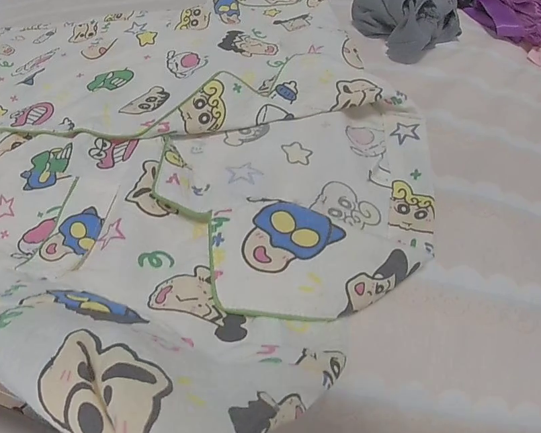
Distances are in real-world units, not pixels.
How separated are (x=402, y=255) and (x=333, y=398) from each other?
0.294ft

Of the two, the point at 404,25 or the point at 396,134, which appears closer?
the point at 396,134

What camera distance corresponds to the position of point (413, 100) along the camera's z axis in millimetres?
332

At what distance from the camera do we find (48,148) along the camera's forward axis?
258 mm

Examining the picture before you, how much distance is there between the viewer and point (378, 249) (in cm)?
21.0

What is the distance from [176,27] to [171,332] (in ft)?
1.201

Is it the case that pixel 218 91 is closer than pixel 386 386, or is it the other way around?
pixel 386 386

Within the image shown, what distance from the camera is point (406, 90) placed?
34.2cm

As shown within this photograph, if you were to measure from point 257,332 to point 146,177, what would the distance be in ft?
0.436

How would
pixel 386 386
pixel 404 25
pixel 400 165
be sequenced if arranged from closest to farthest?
pixel 386 386
pixel 400 165
pixel 404 25

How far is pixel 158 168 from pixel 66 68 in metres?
0.225

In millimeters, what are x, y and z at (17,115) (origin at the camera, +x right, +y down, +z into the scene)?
(-242, -112, 282)

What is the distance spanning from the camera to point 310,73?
0.300m

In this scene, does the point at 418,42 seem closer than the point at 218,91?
No

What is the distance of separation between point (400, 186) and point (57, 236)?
9.53 inches

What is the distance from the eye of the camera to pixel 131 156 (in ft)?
0.830

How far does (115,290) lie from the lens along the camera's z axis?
7.25 inches

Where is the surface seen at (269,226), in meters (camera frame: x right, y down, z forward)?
(-0.001, 0.006, 0.210)

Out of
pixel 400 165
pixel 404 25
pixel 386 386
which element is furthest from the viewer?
pixel 404 25

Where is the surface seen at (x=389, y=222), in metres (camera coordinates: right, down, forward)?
(0.077, 0.003, 0.236)

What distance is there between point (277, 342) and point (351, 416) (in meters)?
0.073

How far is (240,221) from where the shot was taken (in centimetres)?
21.2

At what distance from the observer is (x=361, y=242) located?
211 mm
